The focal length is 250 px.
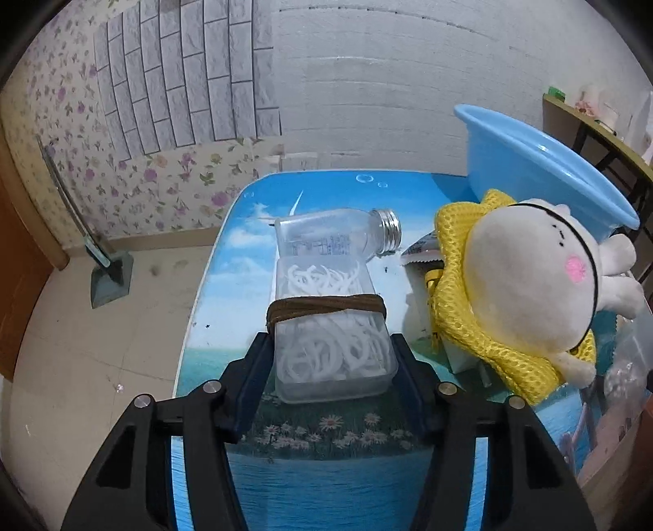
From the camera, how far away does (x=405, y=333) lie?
0.138 m

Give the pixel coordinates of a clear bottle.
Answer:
[326,241]

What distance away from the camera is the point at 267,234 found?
0.657 ft

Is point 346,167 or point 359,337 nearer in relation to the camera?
point 359,337

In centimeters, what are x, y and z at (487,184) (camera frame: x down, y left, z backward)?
(-8.5, -15.1, -19.3)

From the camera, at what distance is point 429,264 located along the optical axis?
173 mm

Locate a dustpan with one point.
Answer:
[110, 277]

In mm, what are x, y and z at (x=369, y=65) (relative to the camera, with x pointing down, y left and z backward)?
(-552, -110, -492)

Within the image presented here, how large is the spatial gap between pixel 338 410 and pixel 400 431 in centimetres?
3.3

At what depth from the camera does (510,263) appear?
0.076m

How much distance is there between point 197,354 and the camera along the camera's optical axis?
130 millimetres

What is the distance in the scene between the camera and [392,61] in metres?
0.477

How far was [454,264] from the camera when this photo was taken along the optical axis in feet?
0.338

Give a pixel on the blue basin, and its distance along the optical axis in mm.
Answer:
[530,171], 132 mm

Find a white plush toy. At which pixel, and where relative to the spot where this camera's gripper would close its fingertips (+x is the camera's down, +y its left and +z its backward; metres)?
(526,286), offset (-0.030, -0.073, 0.060)

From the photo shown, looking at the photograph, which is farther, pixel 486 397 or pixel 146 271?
pixel 146 271

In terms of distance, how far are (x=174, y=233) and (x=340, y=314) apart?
1056 mm

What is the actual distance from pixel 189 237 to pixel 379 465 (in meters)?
1.068

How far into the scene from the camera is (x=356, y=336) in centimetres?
10.5

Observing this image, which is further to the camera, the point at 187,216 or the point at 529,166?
the point at 187,216
